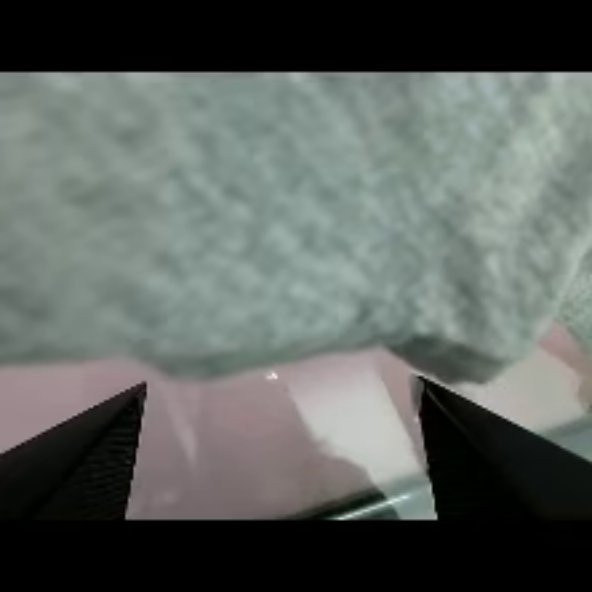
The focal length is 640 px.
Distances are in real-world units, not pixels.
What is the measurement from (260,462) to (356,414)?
0.04m

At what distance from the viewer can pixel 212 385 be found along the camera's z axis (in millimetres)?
225

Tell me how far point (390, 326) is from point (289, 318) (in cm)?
4.3

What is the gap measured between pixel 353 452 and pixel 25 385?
5.54 inches

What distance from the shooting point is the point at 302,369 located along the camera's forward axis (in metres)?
0.23

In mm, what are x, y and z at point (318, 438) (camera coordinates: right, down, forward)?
(9, 59, 263)

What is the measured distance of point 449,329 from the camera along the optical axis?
258 mm

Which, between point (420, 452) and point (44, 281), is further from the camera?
point (420, 452)

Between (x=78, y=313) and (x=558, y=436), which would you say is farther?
(x=558, y=436)

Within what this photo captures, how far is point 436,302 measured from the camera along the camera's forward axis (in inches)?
9.82

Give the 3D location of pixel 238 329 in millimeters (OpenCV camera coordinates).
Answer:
(-21, 12, 229)

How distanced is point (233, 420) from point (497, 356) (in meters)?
0.12

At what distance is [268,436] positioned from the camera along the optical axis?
0.25 m

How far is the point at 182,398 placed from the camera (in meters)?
0.22

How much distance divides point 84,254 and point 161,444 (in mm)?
78

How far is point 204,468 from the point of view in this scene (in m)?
0.25

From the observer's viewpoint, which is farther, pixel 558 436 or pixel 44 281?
pixel 558 436

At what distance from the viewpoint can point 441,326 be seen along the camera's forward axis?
0.26m

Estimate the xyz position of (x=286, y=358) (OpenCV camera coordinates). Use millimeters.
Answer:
(-3, 23, 233)

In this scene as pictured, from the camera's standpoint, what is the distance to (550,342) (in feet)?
0.91

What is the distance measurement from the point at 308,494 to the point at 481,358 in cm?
9.7
